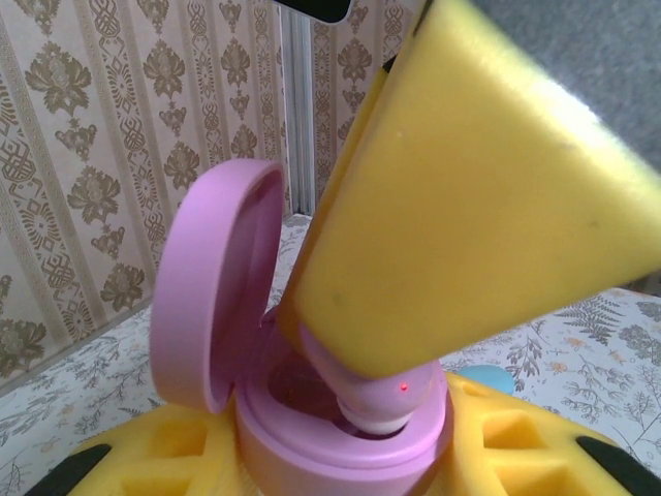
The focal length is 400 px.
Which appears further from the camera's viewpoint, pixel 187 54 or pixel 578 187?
pixel 187 54

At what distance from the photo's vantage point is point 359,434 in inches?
2.38

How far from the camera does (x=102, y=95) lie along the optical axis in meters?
0.483

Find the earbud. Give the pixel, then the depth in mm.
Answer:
(384, 398), 52 mm

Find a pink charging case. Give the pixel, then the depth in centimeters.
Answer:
(341,444), 5.7 centimeters

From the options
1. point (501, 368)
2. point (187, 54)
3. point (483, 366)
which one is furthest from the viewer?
point (187, 54)

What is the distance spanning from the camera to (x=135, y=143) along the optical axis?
0.534 meters

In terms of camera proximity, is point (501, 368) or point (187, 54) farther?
point (187, 54)

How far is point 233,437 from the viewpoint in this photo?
62 mm

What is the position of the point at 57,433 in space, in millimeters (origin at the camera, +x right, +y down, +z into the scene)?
(-265, 177, 381)

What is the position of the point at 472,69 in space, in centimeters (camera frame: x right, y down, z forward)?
(1.2, -1.6, 3.6)

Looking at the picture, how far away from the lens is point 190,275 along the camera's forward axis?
49 millimetres

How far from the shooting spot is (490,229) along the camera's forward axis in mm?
39

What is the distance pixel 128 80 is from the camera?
0.505 meters

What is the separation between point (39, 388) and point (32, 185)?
0.221 metres

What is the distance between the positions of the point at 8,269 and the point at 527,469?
0.542m

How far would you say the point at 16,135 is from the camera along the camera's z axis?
416 mm

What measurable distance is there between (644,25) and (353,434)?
0.198 ft

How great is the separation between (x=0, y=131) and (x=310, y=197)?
0.556 m
